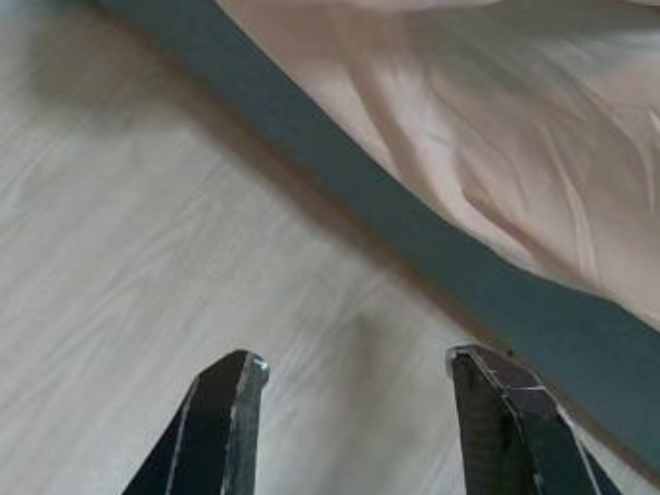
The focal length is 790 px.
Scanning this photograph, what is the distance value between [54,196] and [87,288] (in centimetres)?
9.4

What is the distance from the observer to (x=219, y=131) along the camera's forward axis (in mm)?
790

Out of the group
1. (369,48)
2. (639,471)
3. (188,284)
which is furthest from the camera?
(639,471)

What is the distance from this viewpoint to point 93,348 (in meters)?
0.686

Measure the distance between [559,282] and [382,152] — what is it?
0.182m

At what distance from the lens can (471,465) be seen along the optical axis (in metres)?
0.108

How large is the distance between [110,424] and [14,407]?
82mm

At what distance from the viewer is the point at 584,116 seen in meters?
0.475

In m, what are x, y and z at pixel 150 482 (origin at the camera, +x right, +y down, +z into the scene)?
(-0.019, 0.024, 0.080)

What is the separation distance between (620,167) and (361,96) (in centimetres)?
18.3

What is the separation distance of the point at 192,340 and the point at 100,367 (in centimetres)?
8.6

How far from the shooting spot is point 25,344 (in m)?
0.670

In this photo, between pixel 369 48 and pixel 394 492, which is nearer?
pixel 369 48

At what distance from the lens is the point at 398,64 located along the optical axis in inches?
20.75

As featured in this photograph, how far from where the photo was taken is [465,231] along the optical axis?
593 millimetres

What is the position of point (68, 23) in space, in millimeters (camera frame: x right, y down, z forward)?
(-267, -228, 772)

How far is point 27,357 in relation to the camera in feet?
2.190

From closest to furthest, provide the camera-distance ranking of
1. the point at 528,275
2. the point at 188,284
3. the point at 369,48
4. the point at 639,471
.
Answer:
the point at 369,48
the point at 528,275
the point at 188,284
the point at 639,471

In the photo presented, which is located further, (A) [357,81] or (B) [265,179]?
(B) [265,179]

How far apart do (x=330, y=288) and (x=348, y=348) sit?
6.1cm

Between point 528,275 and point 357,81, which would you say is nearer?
point 357,81

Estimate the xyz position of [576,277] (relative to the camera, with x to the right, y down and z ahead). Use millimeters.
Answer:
(178, 21, 571)

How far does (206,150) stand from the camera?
77.8cm
